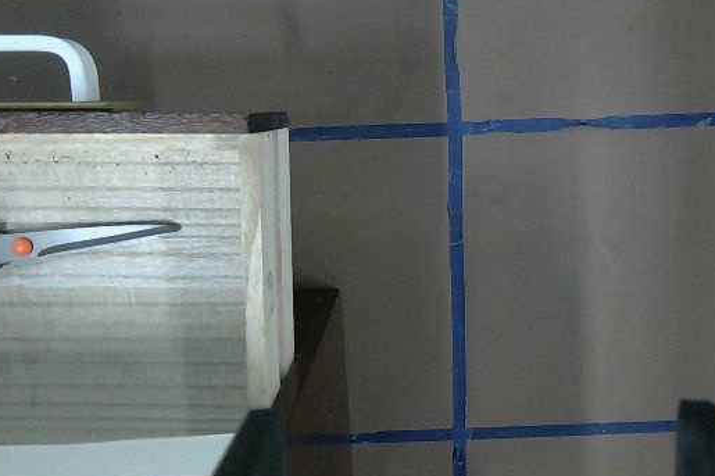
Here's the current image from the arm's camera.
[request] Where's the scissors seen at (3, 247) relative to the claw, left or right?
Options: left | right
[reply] left
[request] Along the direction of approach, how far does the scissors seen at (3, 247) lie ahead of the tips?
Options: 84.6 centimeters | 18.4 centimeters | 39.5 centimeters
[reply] 18.4 centimeters
